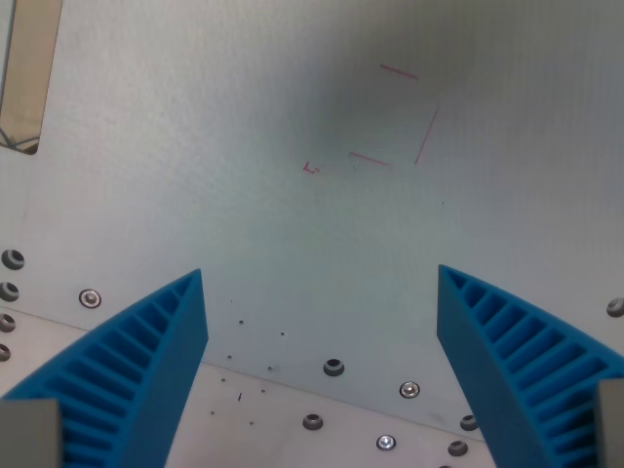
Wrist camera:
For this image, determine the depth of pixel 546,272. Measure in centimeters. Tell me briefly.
I'd say 45.0 cm.

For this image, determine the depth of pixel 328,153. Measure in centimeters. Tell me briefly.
I'd say 41.2 cm.

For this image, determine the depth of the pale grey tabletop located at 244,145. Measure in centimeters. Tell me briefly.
I'd say 41.0 cm.

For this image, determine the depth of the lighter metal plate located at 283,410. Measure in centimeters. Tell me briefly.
I'd say 48.6 cm.

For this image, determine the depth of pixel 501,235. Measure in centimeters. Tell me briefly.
I'd say 43.8 cm.

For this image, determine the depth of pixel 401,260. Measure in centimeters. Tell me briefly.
I'd say 44.3 cm.

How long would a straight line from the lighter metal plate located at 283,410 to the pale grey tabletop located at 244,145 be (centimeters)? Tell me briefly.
It's about 22.1 cm.

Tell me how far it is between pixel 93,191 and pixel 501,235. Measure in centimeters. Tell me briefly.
It's about 29.8 cm.

